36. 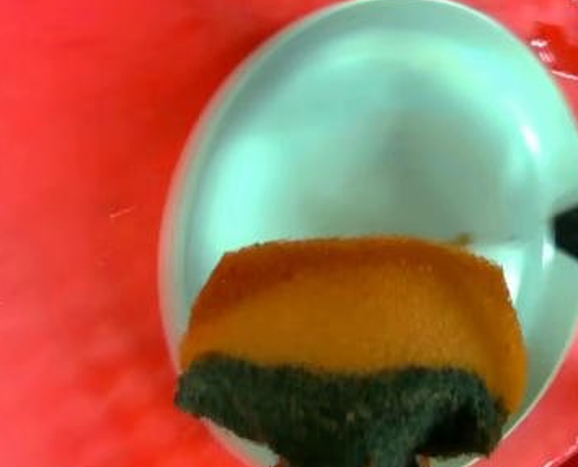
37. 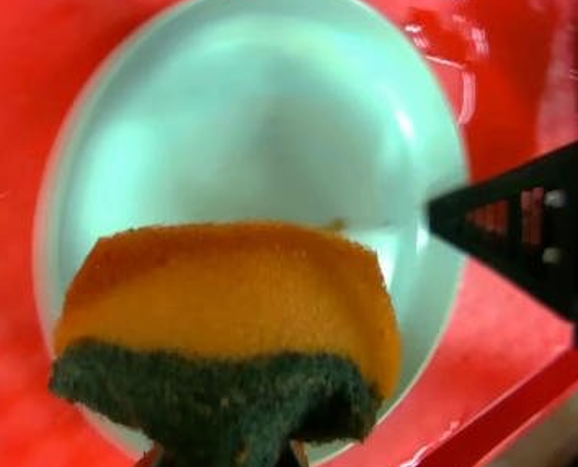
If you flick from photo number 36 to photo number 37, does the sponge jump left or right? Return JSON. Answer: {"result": "left"}
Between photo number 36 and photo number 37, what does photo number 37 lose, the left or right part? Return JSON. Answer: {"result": "left"}
